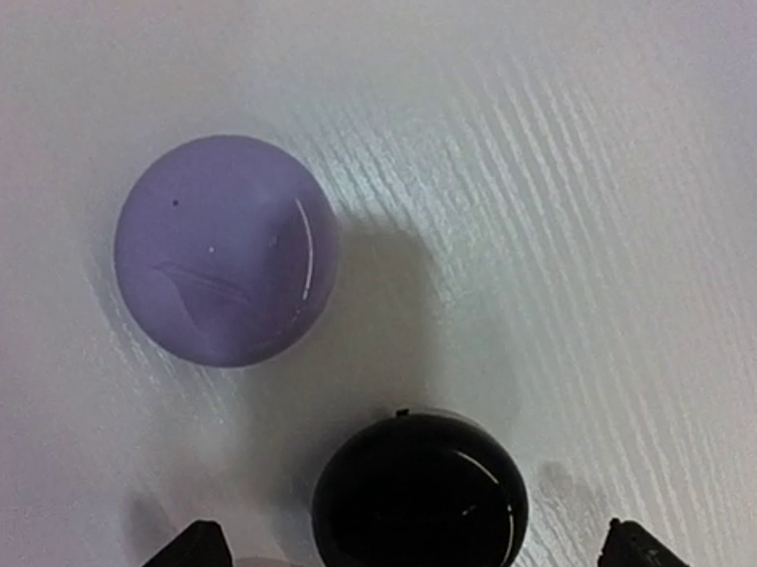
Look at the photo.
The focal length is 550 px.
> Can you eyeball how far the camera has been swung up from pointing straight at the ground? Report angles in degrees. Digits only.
3
